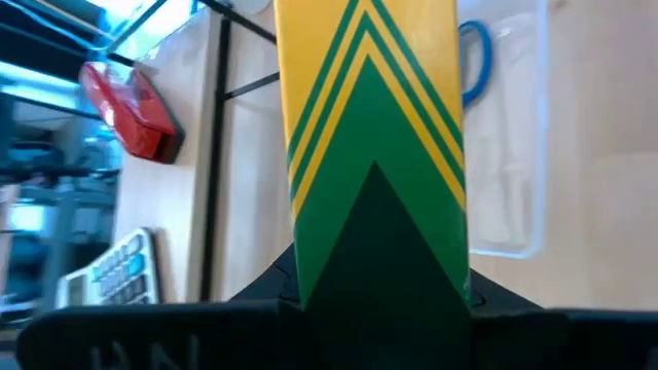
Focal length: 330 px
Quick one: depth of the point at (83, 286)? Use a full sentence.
The range from the camera to the point at (83, 286) is 368 mm.

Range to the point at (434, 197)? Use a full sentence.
In this image, the depth of the point at (434, 197) is roughly 55 mm.

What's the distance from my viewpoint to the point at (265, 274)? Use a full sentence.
In this image, the depth of the point at (265, 274) is roughly 74 mm.

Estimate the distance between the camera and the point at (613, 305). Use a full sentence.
From where the picture was taken, the point at (613, 305) is about 222 mm away.

